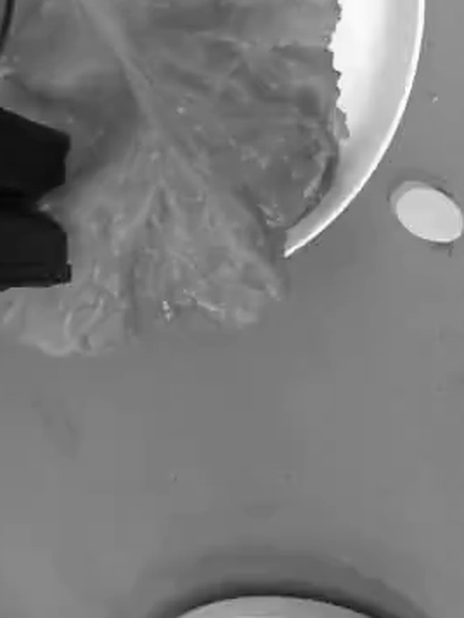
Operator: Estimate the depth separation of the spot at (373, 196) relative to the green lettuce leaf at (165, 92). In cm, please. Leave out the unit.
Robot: 8.8
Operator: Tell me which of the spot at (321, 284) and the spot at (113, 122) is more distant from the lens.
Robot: spot at (321, 284)
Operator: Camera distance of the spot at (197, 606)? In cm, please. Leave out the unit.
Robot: 34.5
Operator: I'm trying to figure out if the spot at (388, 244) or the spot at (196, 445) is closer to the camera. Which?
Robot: spot at (388, 244)
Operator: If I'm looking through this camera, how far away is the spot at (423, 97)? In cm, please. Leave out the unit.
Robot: 20.9
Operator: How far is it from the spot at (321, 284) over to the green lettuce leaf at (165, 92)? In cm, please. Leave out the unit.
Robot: 12.3
